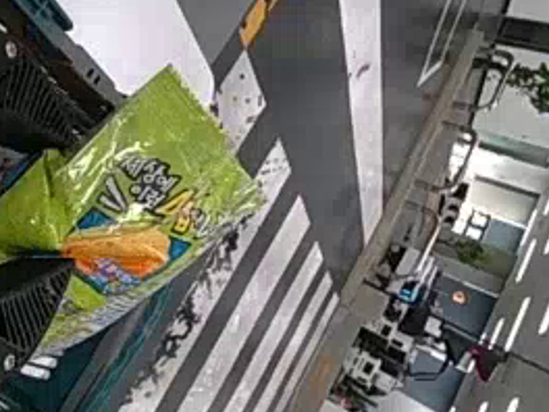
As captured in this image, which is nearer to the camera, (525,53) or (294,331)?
(294,331)

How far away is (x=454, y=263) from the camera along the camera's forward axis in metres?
13.48

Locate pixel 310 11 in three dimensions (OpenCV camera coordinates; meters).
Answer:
(0.181, -1.011, 2.381)

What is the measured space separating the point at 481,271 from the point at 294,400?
29.337 feet

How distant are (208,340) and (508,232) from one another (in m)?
12.41

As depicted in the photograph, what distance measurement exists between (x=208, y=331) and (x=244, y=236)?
2.100 ft

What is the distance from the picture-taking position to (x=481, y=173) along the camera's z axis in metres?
13.57

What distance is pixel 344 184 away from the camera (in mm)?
4184

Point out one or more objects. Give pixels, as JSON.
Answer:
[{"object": "green snack bag", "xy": [132, 182]}]

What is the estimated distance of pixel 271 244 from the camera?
312.7 centimetres

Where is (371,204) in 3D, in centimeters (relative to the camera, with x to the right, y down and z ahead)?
(114.4, -1.1, 566.4)

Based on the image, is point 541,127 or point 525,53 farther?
point 541,127

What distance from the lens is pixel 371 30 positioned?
3.30 meters

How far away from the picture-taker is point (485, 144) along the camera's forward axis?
13.17 meters

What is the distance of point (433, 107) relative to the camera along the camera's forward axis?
6.90 m

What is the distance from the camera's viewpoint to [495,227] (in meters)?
13.36

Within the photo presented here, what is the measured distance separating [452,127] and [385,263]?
247.4 cm

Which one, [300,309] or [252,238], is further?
[300,309]
